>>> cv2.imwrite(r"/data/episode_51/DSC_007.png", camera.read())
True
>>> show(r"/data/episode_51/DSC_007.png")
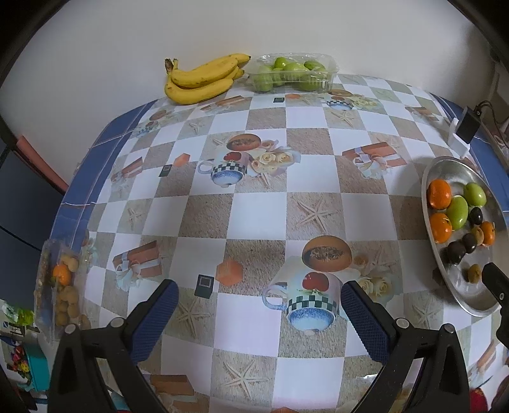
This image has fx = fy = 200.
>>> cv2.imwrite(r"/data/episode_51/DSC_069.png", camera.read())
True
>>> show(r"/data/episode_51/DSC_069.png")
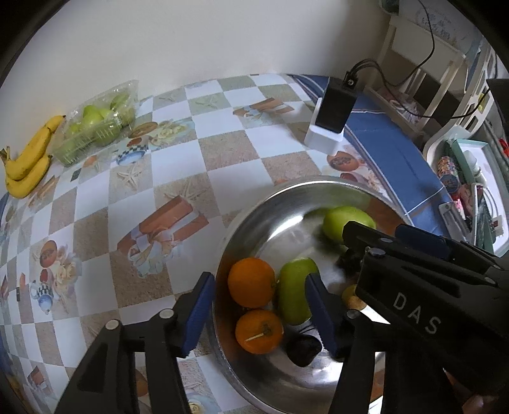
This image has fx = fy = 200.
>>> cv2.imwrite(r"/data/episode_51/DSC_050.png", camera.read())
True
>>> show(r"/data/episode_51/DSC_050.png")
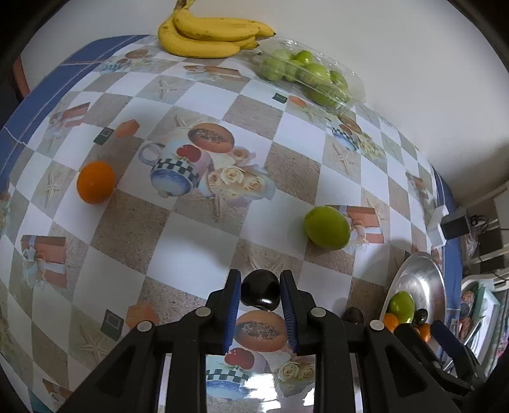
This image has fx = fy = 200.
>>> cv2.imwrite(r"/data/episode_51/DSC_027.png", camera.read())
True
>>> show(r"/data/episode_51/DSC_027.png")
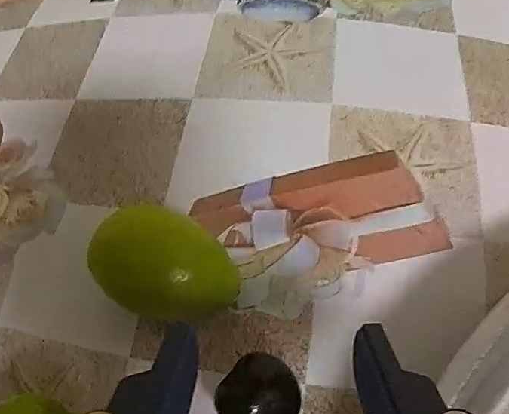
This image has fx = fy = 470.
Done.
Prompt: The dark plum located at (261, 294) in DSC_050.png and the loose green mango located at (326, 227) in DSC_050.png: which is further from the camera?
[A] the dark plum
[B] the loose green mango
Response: [B]

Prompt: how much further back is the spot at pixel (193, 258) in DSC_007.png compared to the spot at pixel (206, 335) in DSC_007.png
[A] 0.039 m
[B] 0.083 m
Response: [A]

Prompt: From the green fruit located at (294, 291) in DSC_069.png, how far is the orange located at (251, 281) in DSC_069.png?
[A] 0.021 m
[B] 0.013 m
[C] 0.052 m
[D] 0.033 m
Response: [D]

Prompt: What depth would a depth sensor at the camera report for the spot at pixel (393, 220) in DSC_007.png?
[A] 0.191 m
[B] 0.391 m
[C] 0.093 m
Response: [A]

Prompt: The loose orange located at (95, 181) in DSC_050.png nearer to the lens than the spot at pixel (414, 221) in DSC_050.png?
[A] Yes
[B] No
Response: [A]

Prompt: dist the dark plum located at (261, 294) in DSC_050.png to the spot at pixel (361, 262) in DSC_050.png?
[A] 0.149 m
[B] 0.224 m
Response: [A]

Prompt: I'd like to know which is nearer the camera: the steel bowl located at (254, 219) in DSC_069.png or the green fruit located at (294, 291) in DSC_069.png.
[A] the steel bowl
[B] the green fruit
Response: [B]

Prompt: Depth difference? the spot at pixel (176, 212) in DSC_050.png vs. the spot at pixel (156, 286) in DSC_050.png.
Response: 0.023 m

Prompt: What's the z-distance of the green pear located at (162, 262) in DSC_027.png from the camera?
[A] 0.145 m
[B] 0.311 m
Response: [A]

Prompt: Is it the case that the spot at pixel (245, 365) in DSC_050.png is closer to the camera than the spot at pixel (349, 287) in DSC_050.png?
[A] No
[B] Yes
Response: [B]

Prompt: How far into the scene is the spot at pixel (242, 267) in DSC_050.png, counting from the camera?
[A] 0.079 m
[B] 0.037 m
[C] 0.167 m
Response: [C]

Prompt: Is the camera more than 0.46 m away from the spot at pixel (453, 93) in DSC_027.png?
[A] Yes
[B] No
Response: [B]

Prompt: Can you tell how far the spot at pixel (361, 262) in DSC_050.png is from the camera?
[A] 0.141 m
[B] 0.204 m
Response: [B]

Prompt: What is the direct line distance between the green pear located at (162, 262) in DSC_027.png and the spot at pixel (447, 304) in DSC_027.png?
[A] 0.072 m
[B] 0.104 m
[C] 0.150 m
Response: [B]

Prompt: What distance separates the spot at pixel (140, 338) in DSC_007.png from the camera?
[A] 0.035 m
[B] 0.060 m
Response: [B]

